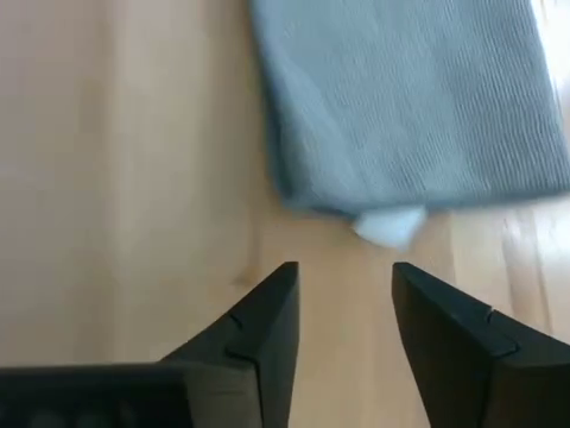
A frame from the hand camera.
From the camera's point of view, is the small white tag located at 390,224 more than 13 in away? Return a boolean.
False
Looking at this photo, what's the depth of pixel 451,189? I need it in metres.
0.164 m.
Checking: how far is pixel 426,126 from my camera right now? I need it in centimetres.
16.5 cm.
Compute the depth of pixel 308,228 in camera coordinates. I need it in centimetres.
14.7 cm.
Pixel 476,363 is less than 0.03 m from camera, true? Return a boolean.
False
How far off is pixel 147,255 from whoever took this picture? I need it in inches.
5.1 in.
